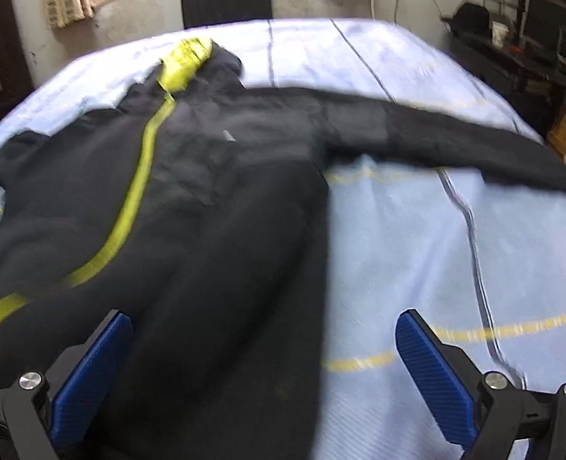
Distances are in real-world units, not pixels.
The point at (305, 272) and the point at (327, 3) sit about 1.537 m from each other.
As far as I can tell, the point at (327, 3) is 1.225 m from the camera.
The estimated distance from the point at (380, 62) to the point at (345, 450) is 0.544 m.
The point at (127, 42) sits 1.286 m from the camera.
